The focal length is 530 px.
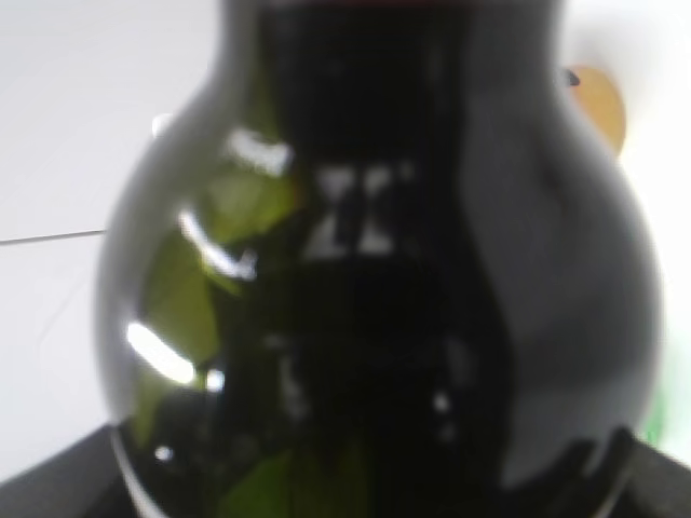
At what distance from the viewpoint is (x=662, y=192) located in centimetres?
19.8

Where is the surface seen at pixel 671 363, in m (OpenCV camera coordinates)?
(0.119, 0.044, 0.197)

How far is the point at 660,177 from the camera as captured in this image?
0.199 meters

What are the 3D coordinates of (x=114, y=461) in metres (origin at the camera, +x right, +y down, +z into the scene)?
(-0.033, 0.031, 0.075)

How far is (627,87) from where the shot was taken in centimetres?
21.4

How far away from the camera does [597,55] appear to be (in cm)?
22.9

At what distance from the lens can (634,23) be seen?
20.8 cm

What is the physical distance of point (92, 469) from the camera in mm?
73

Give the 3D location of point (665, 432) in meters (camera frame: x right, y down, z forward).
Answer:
(0.120, 0.071, 0.203)

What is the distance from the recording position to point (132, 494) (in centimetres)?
7.1

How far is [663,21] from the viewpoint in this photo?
193 mm

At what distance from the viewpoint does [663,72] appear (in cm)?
19.5
